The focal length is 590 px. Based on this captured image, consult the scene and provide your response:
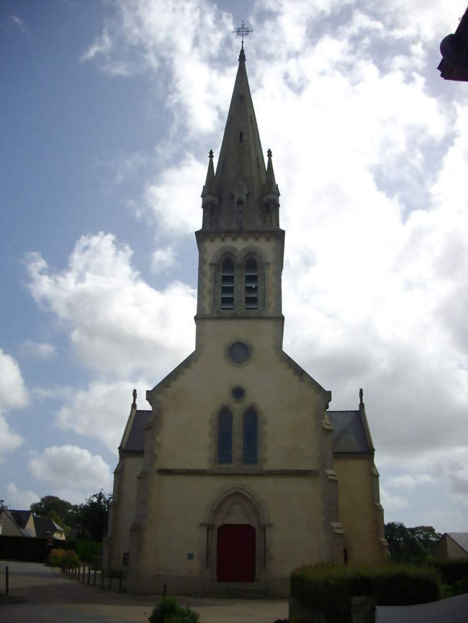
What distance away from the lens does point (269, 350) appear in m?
27.2

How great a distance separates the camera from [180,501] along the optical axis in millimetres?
24781

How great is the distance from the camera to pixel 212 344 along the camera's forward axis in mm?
27578

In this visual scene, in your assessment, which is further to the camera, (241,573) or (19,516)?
(19,516)

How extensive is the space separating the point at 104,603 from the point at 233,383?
34.1 ft

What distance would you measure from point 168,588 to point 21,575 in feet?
40.0

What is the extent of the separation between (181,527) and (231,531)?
2073mm

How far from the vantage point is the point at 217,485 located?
24859 millimetres

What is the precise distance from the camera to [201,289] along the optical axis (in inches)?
1144

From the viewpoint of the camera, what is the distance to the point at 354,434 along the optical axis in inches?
1281

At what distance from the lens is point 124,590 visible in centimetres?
2431

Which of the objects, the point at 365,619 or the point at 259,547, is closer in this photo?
the point at 365,619

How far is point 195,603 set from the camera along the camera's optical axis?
20453 millimetres

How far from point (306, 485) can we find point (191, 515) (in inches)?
195

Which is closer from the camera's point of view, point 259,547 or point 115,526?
point 259,547

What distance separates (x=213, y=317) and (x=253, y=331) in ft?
6.63

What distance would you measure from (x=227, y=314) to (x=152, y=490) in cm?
875

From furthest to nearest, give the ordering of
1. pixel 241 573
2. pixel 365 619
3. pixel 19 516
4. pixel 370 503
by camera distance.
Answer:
pixel 19 516 > pixel 370 503 > pixel 241 573 > pixel 365 619

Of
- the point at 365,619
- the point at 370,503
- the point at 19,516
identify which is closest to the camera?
the point at 365,619

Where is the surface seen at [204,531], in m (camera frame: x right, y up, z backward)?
(-1.20, -9.06, -24.28)

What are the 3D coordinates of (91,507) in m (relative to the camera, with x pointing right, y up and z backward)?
(-13.26, -18.21, -54.72)

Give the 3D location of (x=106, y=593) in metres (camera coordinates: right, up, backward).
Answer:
(-5.07, -11.24, -23.50)

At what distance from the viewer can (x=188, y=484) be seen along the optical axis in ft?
82.0
